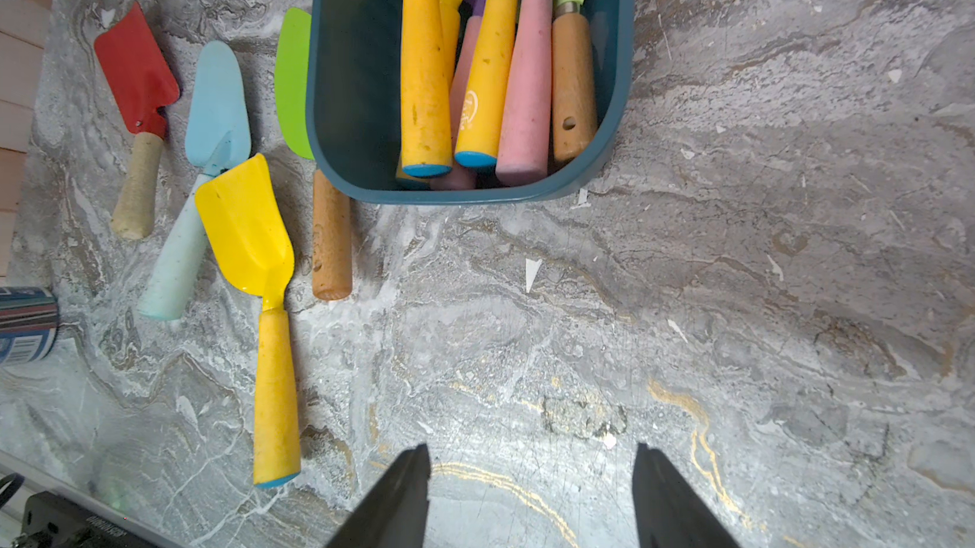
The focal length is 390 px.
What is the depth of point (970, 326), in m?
0.170
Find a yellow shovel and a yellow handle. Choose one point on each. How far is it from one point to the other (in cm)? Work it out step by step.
Yellow shovel: at (237, 207), depth ≈ 27.9 cm
Yellow handle: at (276, 390), depth ≈ 25.5 cm
Difference in the image plane ≈ 12.1 cm
Depth difference = 27.9 − 25.5 = 2.4 cm
Distance = √(difference in the image plane² + depth difference²) = √(12.1² + 2.4²) = 12.3 cm
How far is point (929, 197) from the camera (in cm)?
17.7
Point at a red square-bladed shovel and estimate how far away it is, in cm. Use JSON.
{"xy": [139, 77], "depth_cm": 34.0}
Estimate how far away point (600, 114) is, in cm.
21.4
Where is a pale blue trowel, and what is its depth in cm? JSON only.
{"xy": [217, 138], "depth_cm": 30.7}
